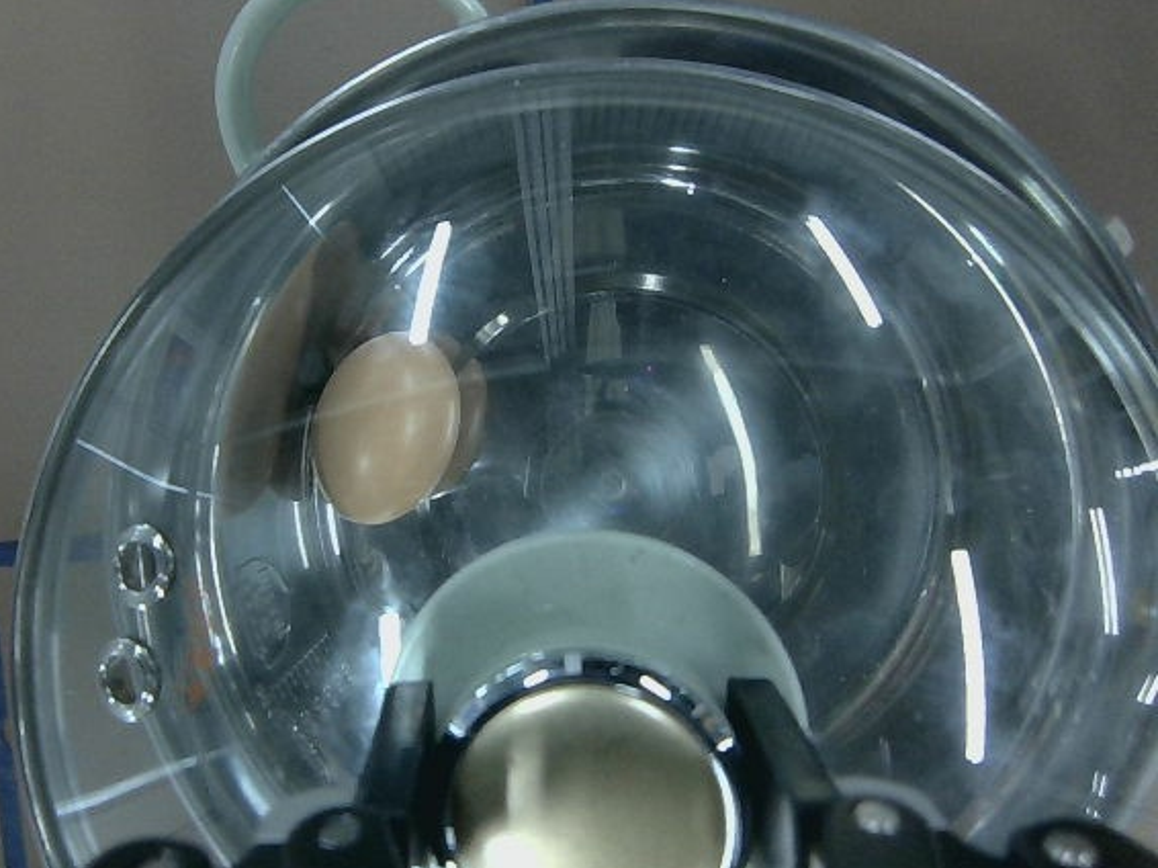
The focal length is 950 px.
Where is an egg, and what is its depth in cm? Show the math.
Pixel: (387, 416)
Edges: (355, 521), (413, 344)
Apparent size = √((413 − 355)² + (521 − 344)²) = 186 px
True size ≈ 5.3 cm
Depth = focal length × true size / apparent size = 950 × 5.3 / 186 = 27.1 cm
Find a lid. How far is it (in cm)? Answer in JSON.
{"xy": [269, 432], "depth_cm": 25.1}
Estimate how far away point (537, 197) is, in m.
0.234
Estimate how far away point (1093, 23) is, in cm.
31.5
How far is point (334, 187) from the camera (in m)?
0.211
